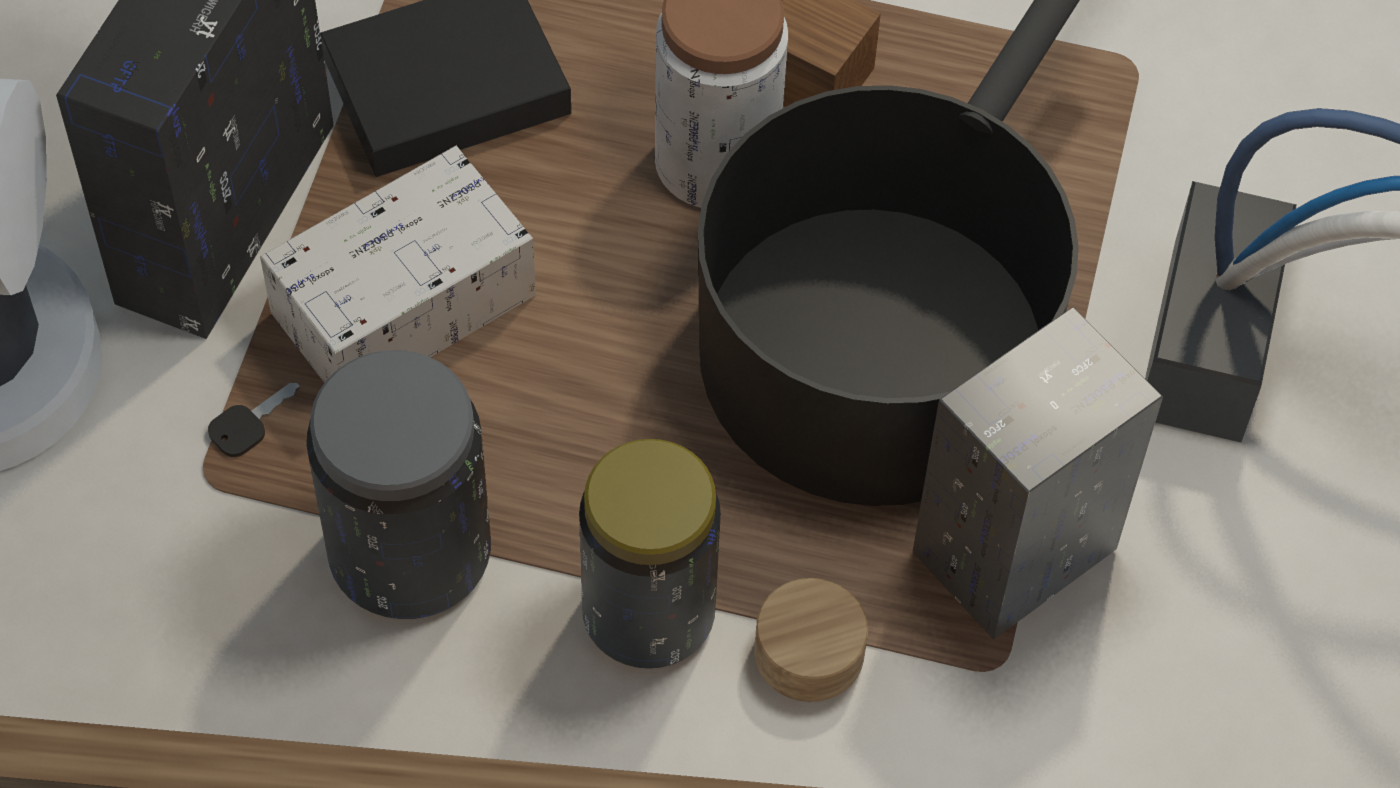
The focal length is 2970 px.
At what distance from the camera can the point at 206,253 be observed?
5.273ft

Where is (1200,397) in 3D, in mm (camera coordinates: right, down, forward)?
(270, 2, 1604)

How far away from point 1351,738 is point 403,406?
0.52m

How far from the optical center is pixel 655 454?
147.1cm

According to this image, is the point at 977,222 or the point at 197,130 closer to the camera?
the point at 197,130

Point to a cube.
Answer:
(828, 46)

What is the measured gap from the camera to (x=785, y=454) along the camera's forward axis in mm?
1587

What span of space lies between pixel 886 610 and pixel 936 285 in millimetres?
206

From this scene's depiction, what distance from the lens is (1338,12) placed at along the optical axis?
1788 mm

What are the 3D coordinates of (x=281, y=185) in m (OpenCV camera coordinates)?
(-0.237, -0.118, 1.682)

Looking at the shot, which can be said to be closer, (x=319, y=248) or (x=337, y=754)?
(x=337, y=754)

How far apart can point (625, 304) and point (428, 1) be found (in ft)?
0.74

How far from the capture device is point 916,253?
168.7 cm

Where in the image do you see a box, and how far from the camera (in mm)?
(1033, 471), 1434 mm

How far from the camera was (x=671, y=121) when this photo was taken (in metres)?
1.64

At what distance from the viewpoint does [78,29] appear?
1763mm

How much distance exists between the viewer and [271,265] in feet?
5.28

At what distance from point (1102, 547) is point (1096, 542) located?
1.5cm

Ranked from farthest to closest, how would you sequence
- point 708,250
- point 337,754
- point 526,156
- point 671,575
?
point 526,156 → point 708,250 → point 671,575 → point 337,754
